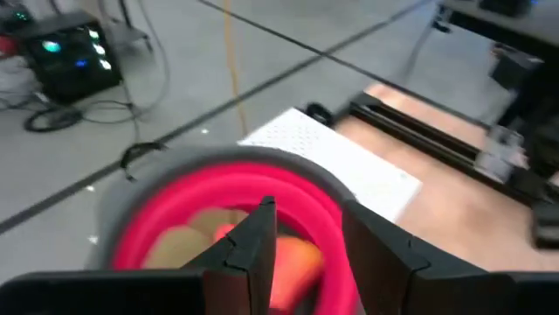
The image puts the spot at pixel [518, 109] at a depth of 0.79 meters.
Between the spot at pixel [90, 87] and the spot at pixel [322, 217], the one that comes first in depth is the spot at pixel [322, 217].
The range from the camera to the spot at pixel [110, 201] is 0.22 meters.
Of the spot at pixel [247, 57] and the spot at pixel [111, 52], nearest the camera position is the spot at pixel [111, 52].
